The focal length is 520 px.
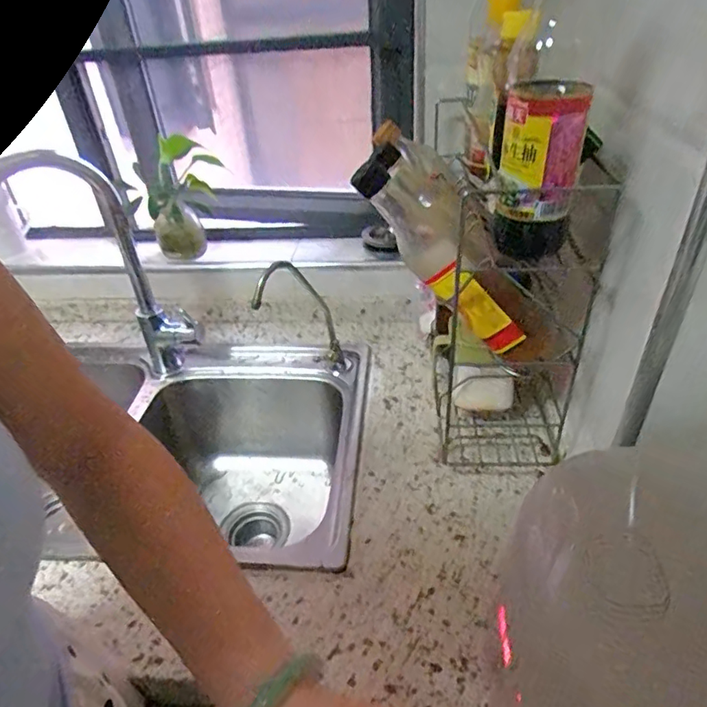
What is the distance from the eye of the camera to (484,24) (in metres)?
0.547

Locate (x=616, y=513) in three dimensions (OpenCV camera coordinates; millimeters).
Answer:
(194, 117, 384)

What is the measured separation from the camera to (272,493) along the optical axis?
890 millimetres

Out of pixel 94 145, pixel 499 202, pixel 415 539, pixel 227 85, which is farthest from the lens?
pixel 227 85

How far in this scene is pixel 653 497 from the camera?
0.376m

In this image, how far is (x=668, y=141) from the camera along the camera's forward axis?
0.425 metres

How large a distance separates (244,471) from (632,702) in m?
0.664

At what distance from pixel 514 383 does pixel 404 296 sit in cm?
28.7

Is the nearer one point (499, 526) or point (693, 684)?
point (693, 684)

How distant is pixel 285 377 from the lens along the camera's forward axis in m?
0.825

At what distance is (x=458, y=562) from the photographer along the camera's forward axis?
0.547 m

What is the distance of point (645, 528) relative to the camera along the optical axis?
0.372m

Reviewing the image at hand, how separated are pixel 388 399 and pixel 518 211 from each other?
382mm

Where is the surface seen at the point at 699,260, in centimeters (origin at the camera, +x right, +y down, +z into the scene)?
(29.6, -8.0, 44.7)

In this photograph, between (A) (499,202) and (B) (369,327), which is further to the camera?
(B) (369,327)

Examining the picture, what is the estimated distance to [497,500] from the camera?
0.609m

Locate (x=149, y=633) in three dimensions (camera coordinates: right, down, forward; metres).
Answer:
(-0.199, 0.273, 0.511)

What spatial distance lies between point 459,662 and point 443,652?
0.051 ft

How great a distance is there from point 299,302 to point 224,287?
0.132m

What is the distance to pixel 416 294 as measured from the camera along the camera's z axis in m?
0.831

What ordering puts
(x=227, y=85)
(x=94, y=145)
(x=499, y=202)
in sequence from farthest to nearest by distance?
(x=227, y=85), (x=94, y=145), (x=499, y=202)

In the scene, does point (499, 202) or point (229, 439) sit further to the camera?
point (229, 439)

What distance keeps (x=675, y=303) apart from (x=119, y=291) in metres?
0.852
